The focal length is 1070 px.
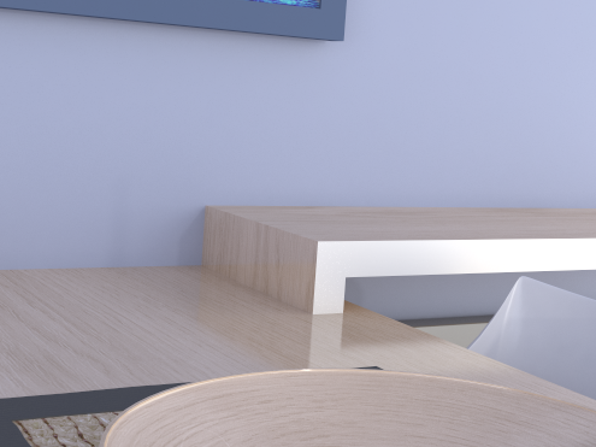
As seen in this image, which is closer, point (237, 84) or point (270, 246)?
point (270, 246)

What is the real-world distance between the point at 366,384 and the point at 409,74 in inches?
53.3

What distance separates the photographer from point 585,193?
2665mm

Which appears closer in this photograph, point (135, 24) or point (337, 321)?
point (337, 321)

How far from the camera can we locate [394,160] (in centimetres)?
237

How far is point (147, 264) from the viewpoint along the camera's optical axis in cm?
213

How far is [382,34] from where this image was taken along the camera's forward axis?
91.0 inches

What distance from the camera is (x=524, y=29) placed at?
2.50 metres

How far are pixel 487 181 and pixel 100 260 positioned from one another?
94 cm

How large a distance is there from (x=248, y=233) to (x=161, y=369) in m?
0.63

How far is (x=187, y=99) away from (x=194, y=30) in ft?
0.45

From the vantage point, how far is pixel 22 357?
1.41 m

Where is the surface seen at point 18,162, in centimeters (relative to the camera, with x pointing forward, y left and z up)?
(198, 51, 11)

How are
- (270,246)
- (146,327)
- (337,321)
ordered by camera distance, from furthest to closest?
1. (270,246)
2. (337,321)
3. (146,327)

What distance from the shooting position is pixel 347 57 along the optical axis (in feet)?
7.48

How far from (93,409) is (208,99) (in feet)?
3.41

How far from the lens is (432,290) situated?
248 centimetres

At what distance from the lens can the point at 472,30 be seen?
2427mm

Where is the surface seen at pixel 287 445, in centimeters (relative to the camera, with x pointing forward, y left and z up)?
(101, 1, -21)

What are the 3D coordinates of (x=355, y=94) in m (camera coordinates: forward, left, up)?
(2.30, -0.13, 0.28)

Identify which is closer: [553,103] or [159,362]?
[159,362]

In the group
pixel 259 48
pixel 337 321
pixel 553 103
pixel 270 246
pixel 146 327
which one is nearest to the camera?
pixel 146 327

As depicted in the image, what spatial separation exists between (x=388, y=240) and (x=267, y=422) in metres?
0.84
